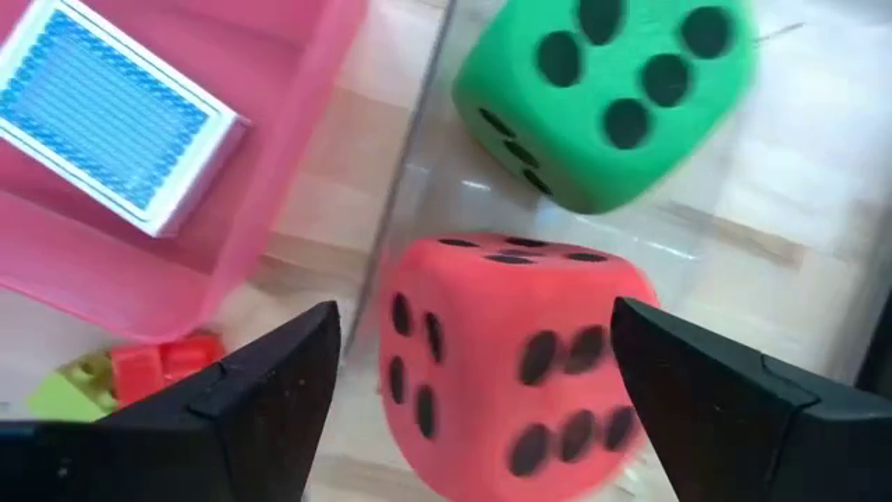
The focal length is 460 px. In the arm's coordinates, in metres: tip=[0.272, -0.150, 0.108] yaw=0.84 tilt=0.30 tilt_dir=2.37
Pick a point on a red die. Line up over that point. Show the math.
Red die: pixel (509, 354)
Going straight down, the gripper lands at: (479, 305)
Gap right in the image ≈ 0.008 m
Gap up in the image ≈ -0.015 m
Image right, in the arm's axes = (cos(yaw), sin(yaw)) = (cos(0.84), sin(0.84)) = (0.667, 0.745)
Image up, in the arm's axes = (-sin(yaw), cos(yaw)) = (-0.745, 0.667)
Move = gap right * image right + gap up * image up = 0.008 * (0.667, 0.745) + (-0.015) * (-0.745, 0.667) = (0.017, -0.004) m
Goal = tip + move = (0.272, -0.150) + (0.017, -0.004) = (0.289, -0.154) m
Distance to move = sqrt(0.017^2 + (-0.004)^2) = 0.017 m
Lined up to begin with (within 0.02 m)? 0.017 < 0.02, so yes
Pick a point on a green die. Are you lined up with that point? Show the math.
Green die: pixel (605, 91)
Going straight down, the gripper lands at: (479, 305)
Gap right in the image ≈ 0.041 m
Gap up in the image ≈ 0.066 m
Image right, in the arm's axes = (cos(yaw), sin(yaw)) = (cos(0.84), sin(0.84)) = (0.667, 0.745)
Image up, in the arm's axes = (-sin(yaw), cos(yaw)) = (-0.745, 0.667)
Move = gap right * image right + gap up * image up = 0.041 * (0.667, 0.745) + 0.066 * (-0.745, 0.667) = (-0.022, 0.075) m
Goal = tip + move = (0.272, -0.150) + (-0.022, 0.075) = (0.250, -0.075) m
Distance to move = sqrt((-0.022)^2 + 0.075^2) = 0.078 m
Lined up (within 0.02 m)? 0.078 >= 0.02, so no
